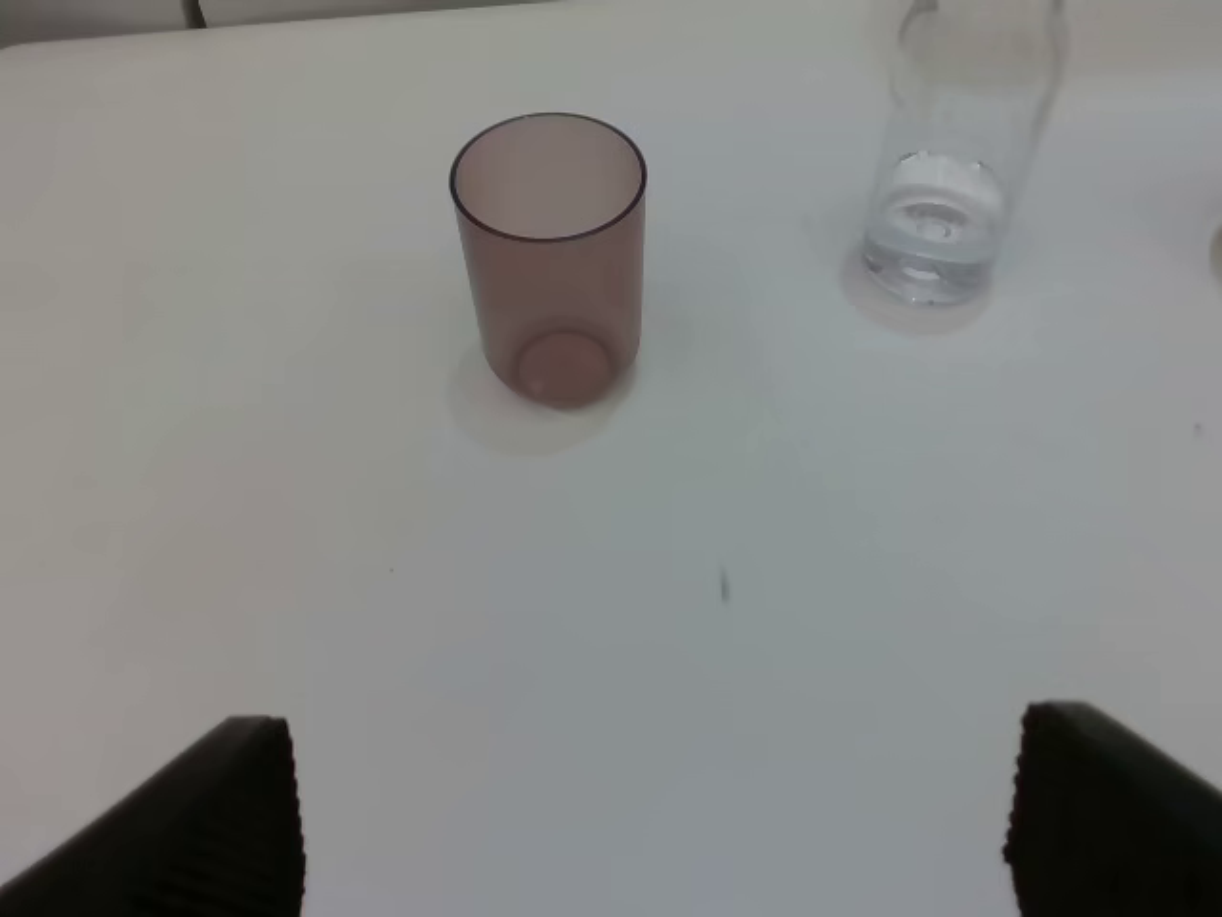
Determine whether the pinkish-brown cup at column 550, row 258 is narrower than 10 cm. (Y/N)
Y
